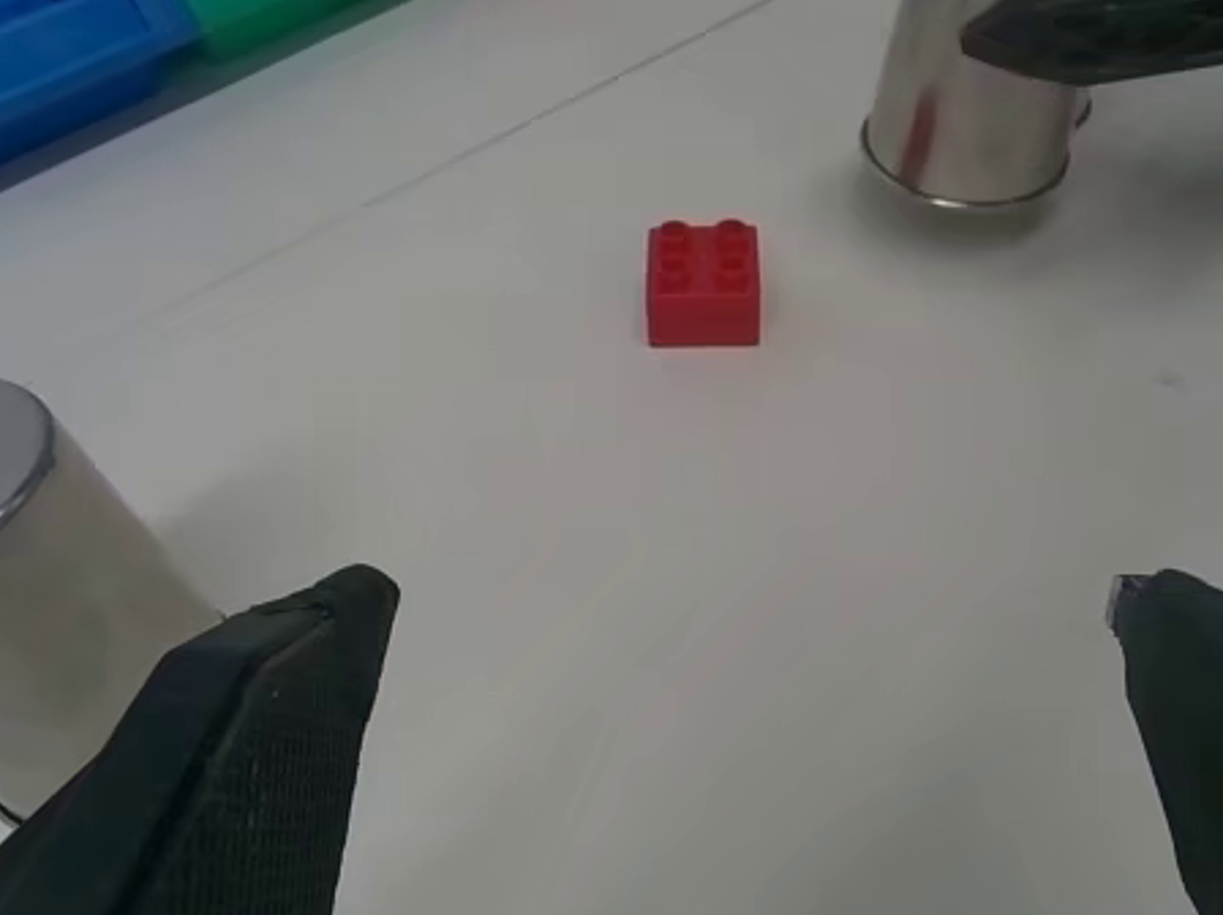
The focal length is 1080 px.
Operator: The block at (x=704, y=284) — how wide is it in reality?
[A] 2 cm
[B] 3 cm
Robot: [B]
